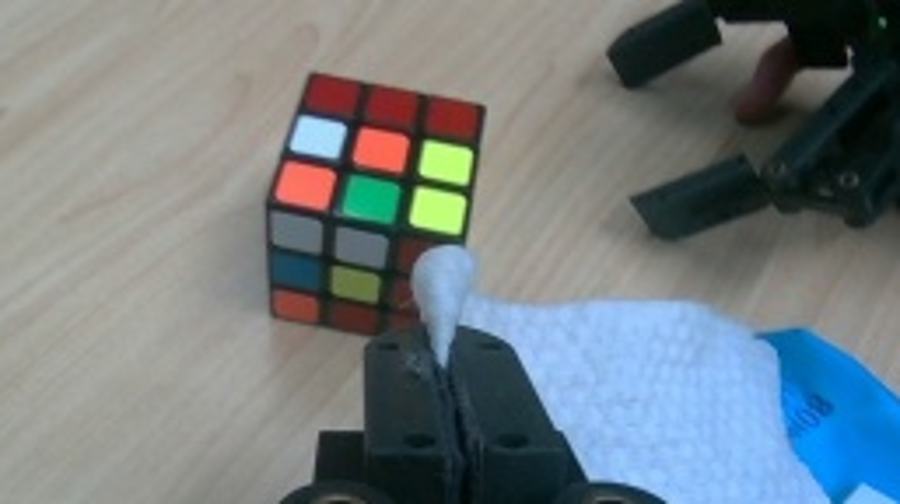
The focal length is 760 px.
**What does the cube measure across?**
5.5 centimetres

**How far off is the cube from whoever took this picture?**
21.6 centimetres

